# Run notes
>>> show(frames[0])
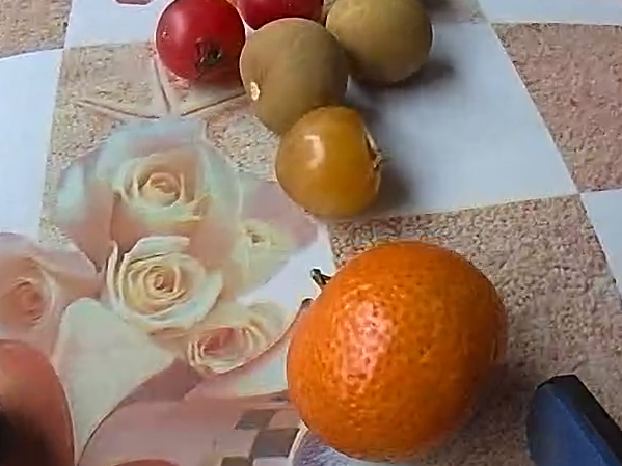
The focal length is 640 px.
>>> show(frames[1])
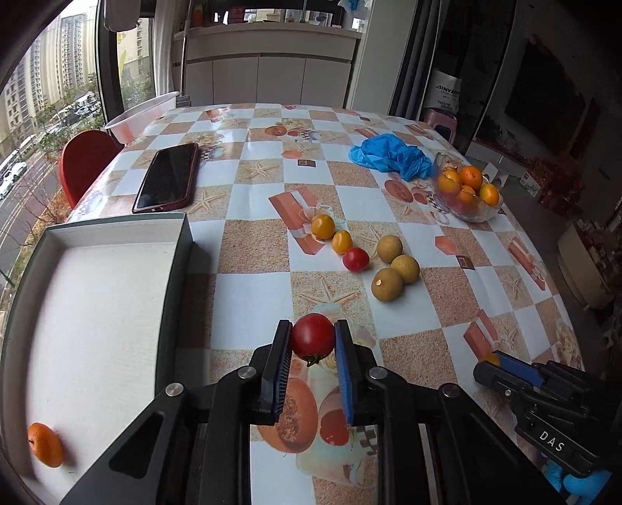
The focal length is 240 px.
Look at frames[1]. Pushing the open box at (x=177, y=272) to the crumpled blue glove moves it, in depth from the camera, farther
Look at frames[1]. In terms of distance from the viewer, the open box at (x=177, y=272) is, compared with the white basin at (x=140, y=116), closer.
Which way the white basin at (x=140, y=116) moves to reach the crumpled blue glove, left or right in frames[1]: right.
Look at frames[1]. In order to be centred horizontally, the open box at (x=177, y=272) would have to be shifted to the right.
